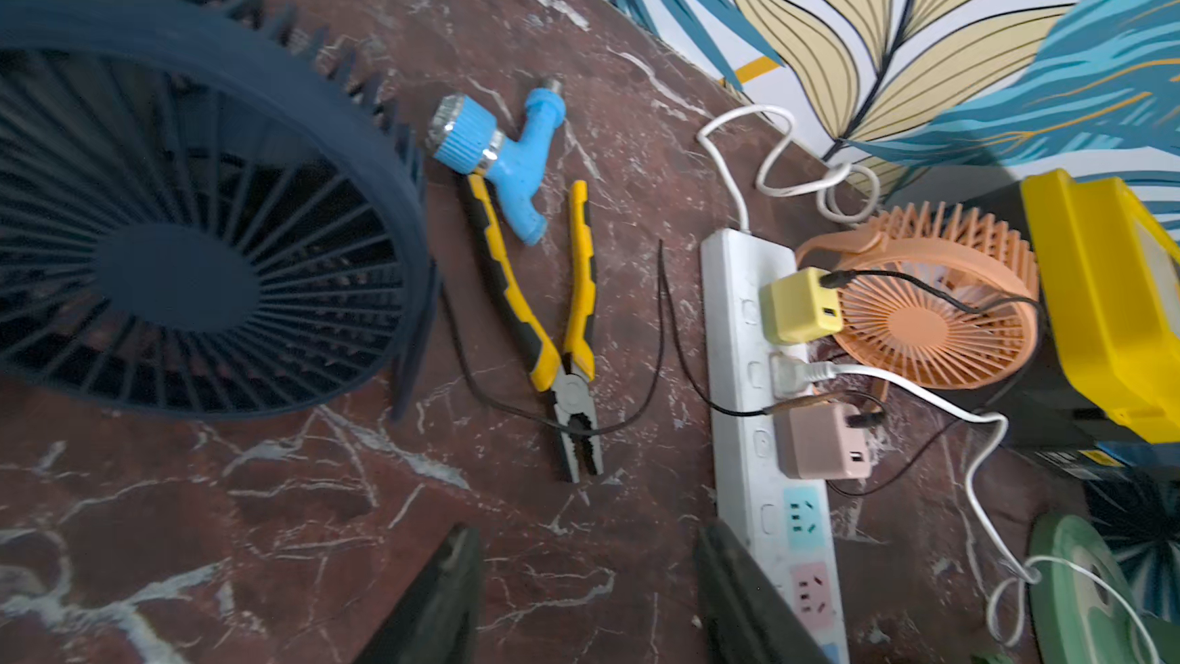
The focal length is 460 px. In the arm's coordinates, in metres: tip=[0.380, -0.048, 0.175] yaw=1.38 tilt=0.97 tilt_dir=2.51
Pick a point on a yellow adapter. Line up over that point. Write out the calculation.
Yellow adapter: pixel (799, 307)
Going straight down, the gripper lands at: (415, 502)
Gap right in the picture ≈ 0.218 m
Gap up in the picture ≈ 0.109 m
Picture right, in the arm's axes = (cos(yaw), sin(yaw)) = (cos(1.38), sin(1.38)) = (0.190, 0.982)
Picture up, in the arm's axes = (-sin(yaw), cos(yaw)) = (-0.982, 0.190)
Move = gap right * picture right + gap up * picture up = 0.218 * (0.190, 0.982) + 0.109 * (-0.982, 0.190) = (-0.066, 0.235) m
Target = tip + move = (0.380, -0.048) + (-0.066, 0.235) = (0.314, 0.187) m
Length of the move = sqrt((-0.066)^2 + 0.235^2) = 0.244 m
Lined up before the move (within 0.02 m)? 0.244 >= 0.02, so no
